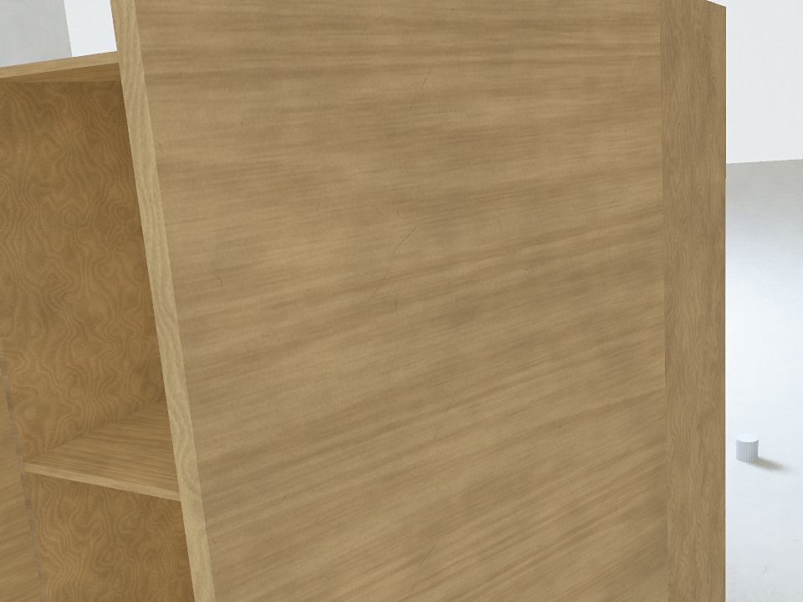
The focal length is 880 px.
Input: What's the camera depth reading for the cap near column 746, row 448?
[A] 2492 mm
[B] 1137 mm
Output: B
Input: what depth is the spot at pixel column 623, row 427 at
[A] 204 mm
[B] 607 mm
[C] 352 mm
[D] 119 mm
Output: C
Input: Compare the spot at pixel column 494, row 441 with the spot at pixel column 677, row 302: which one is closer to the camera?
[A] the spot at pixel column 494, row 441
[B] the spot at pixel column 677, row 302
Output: A
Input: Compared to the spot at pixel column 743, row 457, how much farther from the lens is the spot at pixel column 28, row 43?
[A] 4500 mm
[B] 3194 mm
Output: A
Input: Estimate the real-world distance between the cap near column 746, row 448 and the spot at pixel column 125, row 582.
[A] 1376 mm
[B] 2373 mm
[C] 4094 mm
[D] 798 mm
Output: D
